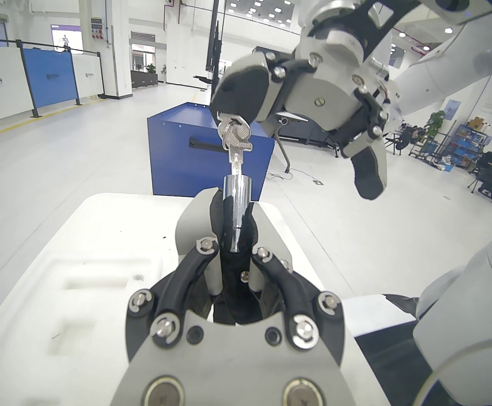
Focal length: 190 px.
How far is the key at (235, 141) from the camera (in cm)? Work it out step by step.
Real size ≈ 2.0 cm
Opposite edges: (222, 146), (249, 137)
Size in the image = √((249 − 222)² + (146 − 137)²) = 28 px
Distance = focal length × real size / size in the image = 190 × 2.0 / 28 = 13.6 cm
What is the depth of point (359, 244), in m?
1.598
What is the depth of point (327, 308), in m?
0.070
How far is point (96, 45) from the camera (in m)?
4.131
